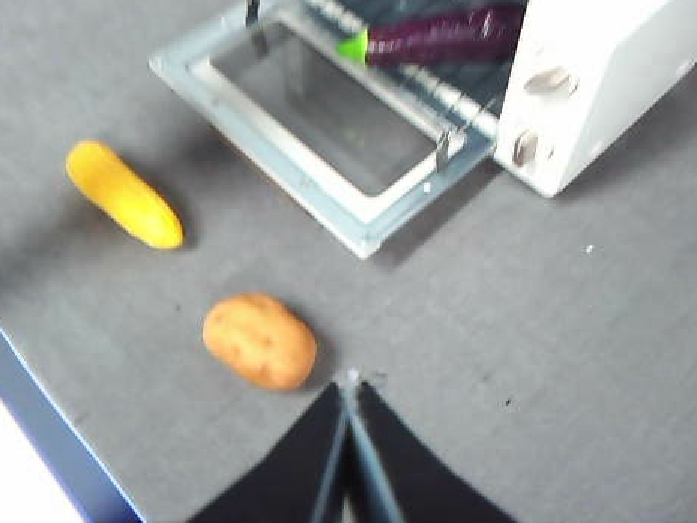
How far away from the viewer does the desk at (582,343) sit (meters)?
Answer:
Estimated at 0.543 meters.
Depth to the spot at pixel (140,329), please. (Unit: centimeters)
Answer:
56.0 centimeters, roughly.
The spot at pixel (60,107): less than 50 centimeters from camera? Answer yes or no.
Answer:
No.
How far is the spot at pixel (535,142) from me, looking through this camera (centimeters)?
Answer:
53.1 centimeters, roughly.
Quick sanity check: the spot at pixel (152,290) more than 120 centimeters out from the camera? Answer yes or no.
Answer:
No.
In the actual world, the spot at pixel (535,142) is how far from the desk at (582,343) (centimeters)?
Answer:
Roughly 16.5 centimeters in a straight line.
